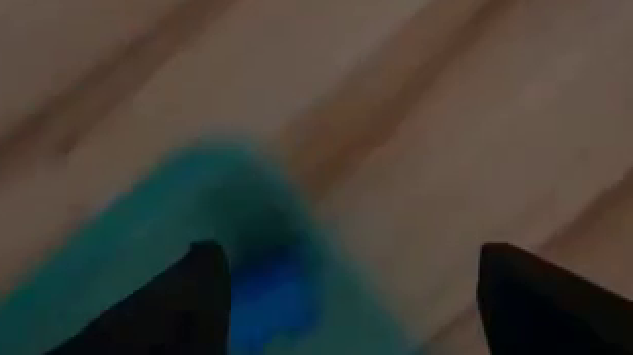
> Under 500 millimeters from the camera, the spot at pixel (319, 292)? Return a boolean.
True
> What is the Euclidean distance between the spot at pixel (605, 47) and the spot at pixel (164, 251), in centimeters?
~18 centimeters.
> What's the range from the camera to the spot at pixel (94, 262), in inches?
~9 inches.
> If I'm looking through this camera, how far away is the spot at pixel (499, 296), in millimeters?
~98 millimeters.
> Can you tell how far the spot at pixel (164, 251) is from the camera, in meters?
~0.24 meters.
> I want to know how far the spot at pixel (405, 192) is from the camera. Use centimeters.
~24 centimeters.
